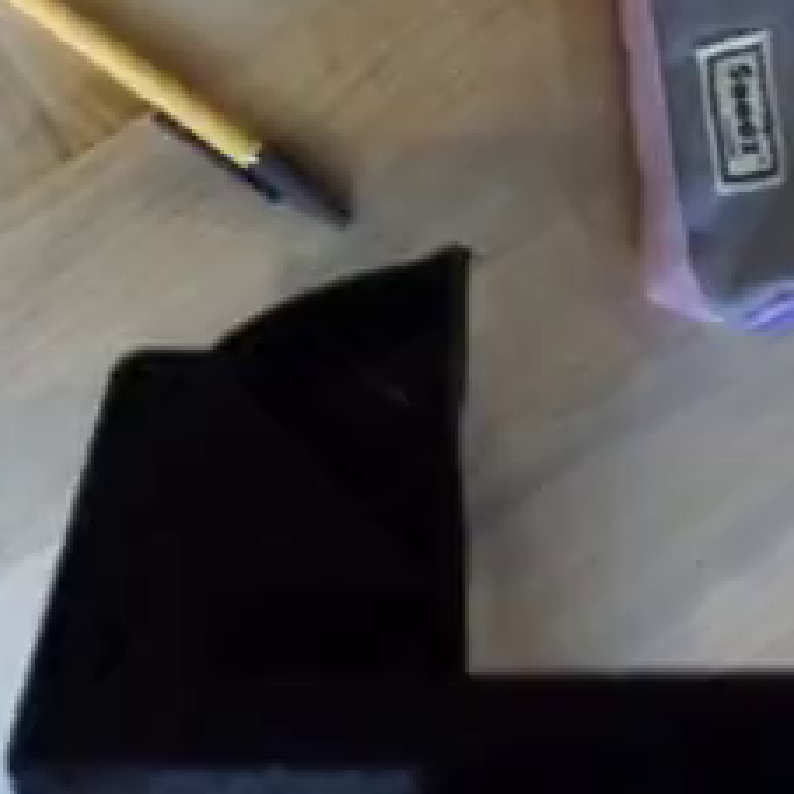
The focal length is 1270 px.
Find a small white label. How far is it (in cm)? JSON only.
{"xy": [732, 61], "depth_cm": 34.0}
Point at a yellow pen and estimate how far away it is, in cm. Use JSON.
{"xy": [187, 117], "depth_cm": 36.7}
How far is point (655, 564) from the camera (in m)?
0.385
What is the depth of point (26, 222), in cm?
37.1
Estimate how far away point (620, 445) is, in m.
0.385
